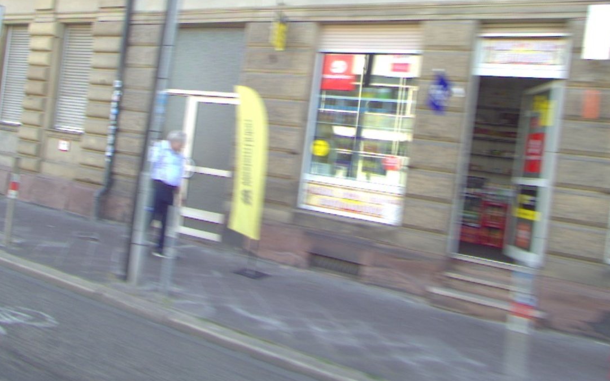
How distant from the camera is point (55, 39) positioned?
402 inches

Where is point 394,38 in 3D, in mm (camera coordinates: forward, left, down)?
(7437, -1182, -1951)

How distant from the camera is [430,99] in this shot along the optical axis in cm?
627

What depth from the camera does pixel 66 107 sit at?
1033cm

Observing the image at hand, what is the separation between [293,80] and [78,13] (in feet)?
16.0

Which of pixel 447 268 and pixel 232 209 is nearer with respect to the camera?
pixel 447 268

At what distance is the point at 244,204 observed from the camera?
7.16m

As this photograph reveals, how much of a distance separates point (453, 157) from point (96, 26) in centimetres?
661

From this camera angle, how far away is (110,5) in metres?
9.45

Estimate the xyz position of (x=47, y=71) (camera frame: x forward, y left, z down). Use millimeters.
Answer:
(10243, 4943, -2193)

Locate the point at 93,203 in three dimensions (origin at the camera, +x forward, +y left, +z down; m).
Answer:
(9.49, 3.68, 0.22)

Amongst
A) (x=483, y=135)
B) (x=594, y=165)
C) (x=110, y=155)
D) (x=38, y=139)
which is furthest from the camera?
(x=483, y=135)

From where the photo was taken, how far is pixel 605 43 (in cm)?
541

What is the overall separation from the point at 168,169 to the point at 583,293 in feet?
16.3

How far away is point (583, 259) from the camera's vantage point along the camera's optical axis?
6.22 meters

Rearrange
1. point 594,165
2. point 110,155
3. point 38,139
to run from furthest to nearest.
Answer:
point 38,139, point 110,155, point 594,165

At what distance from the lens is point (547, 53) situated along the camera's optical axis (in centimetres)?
672

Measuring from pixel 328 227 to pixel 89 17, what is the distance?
5919 millimetres

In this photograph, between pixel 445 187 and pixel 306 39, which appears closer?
pixel 445 187

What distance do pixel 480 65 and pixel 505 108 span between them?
4252 mm

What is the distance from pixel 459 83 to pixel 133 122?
5.29m

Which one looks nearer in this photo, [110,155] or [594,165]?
[594,165]

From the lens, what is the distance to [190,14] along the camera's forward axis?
8.69 meters
